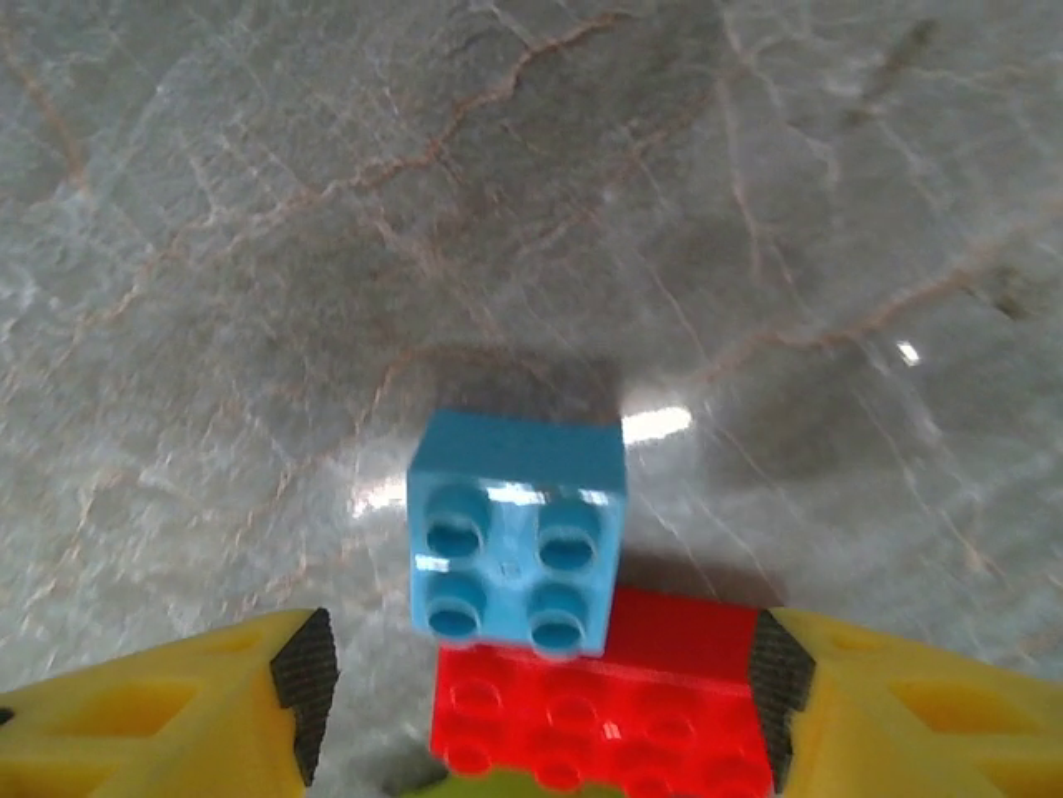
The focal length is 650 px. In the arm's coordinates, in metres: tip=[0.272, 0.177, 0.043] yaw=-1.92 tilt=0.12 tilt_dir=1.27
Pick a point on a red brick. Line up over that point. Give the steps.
Red brick: at (598, 707)
Spot straight below the gripper: (545, 609)
Error right in the picture ≈ 0.009 m
Error up in the picture ≈ -0.024 m
Picture right, in the arm's axes = (cos(yaw), sin(yaw)) = (cos(-1.92), sin(-1.92)) = (-0.342, -0.940)
Picture up, in the arm's axes = (-sin(yaw), cos(yaw)) = (0.940, -0.342)
Move = error right * picture right + error up * picture up = 0.009 * (-0.342, -0.940) + (-0.024) * (0.940, -0.342) = (-0.026, 0.000) m
Goal = tip + move = (0.272, 0.177) + (-0.026, 0.000) = (0.246, 0.177) m
Distance to move = sqrt((-0.026)^2 + 0.000^2) = 0.026 m
Lined up before moving (within 0.02 m)? 0.026 >= 0.02, so no
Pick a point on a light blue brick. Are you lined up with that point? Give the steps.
Light blue brick: at (519, 551)
Spot straight below the gripper: (545, 609)
Error right in the picture ≈ -0.004 m
Error up in the picture ≈ 0.009 m
Picture right, in the arm's axes = (cos(yaw), sin(yaw)) = (cos(-1.92), sin(-1.92)) = (-0.342, -0.940)
Picture up, in the arm's axes = (-sin(yaw), cos(yaw)) = (0.940, -0.342)
Move = error right * picture right + error up * picture up = -0.004 * (-0.342, -0.940) + 0.009 * (0.940, -0.342) = (0.010, 0.001) m
Goal = tip + move = (0.272, 0.177) + (0.010, 0.001) = (0.282, 0.178) m
Distance to move = sqrt(0.010^2 + 0.001^2) = 0.010 m
Lined up (within 0.02 m)? 0.010 < 0.02, so yes
